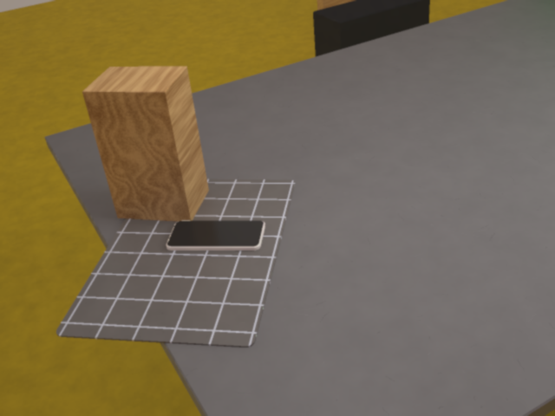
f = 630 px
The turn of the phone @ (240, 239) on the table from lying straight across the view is 7°.
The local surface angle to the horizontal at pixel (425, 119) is 0°.
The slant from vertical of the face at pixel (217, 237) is 90°.
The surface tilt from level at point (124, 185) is 90°.
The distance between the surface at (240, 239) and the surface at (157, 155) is 7.5 inches.
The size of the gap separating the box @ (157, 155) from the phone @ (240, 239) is 0.2 inches.
